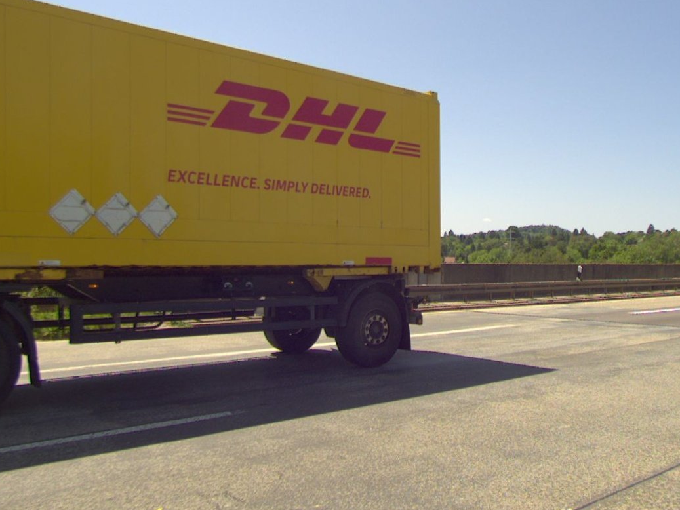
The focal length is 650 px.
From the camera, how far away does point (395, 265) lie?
9553 mm

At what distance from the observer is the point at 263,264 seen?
8289 mm

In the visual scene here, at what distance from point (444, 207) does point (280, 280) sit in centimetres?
290

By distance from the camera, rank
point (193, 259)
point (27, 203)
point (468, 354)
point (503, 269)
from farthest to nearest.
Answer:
1. point (503, 269)
2. point (468, 354)
3. point (193, 259)
4. point (27, 203)

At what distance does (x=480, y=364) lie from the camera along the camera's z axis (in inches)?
372

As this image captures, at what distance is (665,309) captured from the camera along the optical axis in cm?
1977

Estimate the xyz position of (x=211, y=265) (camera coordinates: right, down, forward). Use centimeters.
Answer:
(-153, 12, 786)

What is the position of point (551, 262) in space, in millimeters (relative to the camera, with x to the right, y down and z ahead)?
(8690, 291, 26248)

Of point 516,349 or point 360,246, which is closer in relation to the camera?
point 360,246

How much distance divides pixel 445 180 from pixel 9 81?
6081 millimetres

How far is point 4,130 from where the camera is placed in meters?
6.45

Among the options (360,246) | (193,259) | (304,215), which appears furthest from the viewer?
(360,246)

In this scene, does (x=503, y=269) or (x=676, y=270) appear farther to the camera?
(x=676, y=270)

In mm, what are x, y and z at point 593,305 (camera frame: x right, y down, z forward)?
(8606, 1668, 21712)

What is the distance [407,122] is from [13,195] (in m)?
5.43

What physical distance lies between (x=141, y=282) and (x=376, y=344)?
3445mm

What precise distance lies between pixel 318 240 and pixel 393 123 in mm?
2134

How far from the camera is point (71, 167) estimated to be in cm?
683

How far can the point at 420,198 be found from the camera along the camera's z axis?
32.4 feet

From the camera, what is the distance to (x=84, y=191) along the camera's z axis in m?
6.89

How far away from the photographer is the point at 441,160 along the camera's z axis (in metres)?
10.1

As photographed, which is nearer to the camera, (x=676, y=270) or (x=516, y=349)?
(x=516, y=349)

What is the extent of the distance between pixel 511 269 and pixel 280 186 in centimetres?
1797
